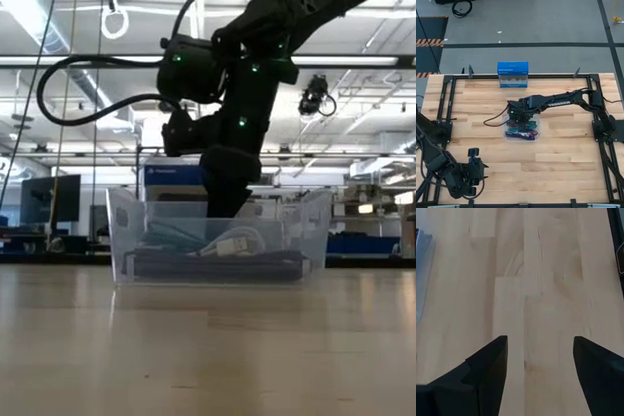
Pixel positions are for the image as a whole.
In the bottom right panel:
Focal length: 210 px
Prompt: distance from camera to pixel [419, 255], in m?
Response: That's 0.338 metres.

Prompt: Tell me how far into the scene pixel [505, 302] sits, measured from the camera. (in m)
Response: 0.317 metres or so.

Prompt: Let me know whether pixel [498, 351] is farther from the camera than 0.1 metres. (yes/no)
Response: no

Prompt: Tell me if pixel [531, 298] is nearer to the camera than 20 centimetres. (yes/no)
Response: no

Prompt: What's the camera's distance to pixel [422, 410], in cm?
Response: Close to 3.5 centimetres.

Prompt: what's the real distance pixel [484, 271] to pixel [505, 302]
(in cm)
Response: Best guess: 6.7 centimetres.

